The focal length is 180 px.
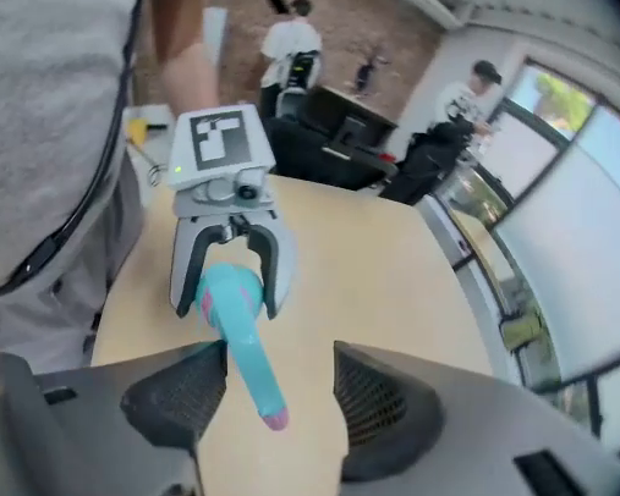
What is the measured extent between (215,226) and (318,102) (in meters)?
0.51

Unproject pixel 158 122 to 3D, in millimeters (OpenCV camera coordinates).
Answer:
(-2027, -1823, 1776)

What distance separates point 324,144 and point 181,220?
540 mm

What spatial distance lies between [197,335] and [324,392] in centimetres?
23.7

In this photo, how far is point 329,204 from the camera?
1.936 ft

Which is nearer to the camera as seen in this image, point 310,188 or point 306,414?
point 306,414

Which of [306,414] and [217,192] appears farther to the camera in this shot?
[306,414]

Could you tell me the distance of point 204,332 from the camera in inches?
10.06

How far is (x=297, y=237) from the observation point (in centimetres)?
46.0

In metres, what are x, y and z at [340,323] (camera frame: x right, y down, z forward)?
(0.065, 0.151, 0.362)

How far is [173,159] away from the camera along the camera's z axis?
123 mm

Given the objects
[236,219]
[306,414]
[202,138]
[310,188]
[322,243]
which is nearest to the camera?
[202,138]

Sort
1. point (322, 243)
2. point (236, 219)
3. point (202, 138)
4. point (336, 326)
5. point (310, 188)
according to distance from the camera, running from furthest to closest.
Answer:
point (310, 188), point (322, 243), point (336, 326), point (236, 219), point (202, 138)

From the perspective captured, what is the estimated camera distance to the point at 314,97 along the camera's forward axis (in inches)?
17.88

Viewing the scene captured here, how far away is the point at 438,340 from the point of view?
424mm

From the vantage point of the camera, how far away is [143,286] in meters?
0.25

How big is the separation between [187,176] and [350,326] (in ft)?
1.23

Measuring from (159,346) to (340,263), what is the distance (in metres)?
0.41

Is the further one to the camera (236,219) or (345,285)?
(345,285)

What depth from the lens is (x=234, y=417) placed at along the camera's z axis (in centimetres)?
19.7

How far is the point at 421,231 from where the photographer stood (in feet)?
2.36

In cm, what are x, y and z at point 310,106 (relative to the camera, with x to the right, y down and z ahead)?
(1.4, -42.3, 48.6)

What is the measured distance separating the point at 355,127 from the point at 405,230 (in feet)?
1.31
